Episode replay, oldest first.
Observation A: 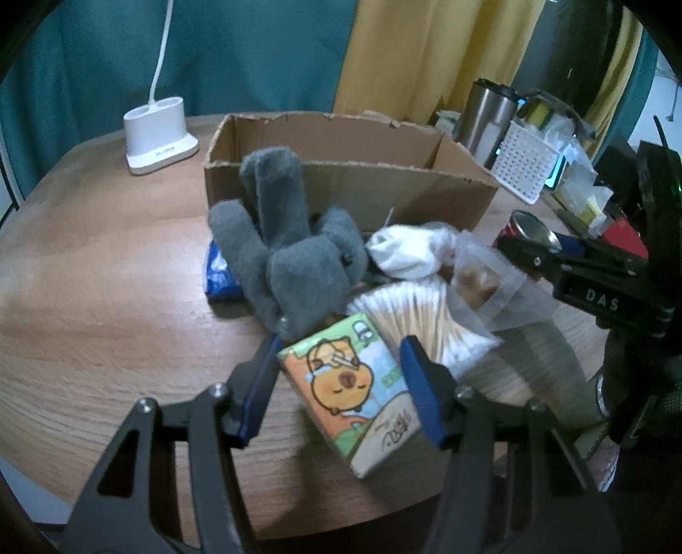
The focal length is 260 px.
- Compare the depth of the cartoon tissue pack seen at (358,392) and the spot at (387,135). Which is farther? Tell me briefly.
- The spot at (387,135) lies farther out.
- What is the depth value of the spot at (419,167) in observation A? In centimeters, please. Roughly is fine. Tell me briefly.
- Somewhere near 30 centimeters.
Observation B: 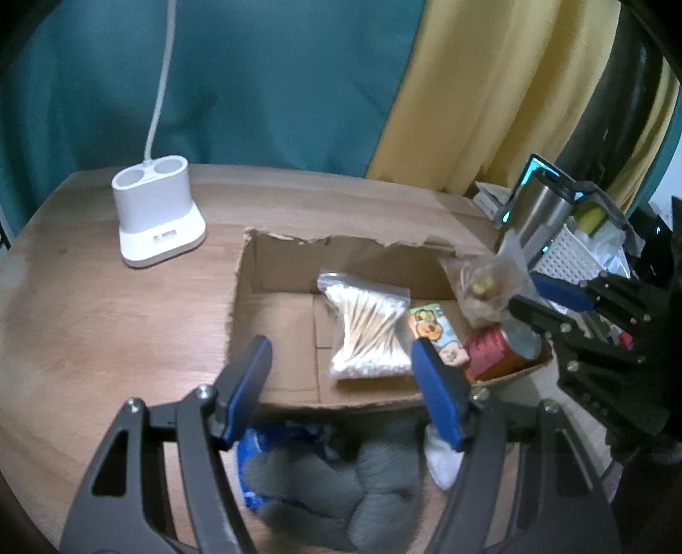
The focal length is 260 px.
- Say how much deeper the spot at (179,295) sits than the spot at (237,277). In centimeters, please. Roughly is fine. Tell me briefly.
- The spot at (179,295) sits 5 centimeters further back.
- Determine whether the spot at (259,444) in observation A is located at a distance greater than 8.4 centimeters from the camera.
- Yes
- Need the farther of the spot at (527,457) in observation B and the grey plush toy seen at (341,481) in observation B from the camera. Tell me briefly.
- The grey plush toy seen at (341,481) in observation B.
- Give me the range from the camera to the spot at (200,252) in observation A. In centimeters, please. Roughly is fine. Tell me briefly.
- About 18 centimeters from the camera.
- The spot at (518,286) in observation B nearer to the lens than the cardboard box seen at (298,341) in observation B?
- Yes
